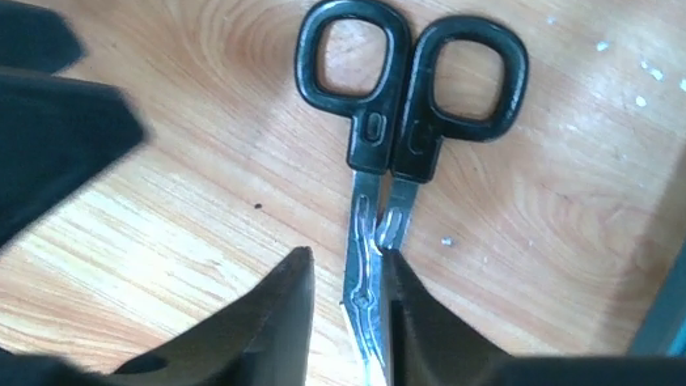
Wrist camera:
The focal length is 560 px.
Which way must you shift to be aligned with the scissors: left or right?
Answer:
right
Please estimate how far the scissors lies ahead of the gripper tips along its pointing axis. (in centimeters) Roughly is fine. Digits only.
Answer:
3
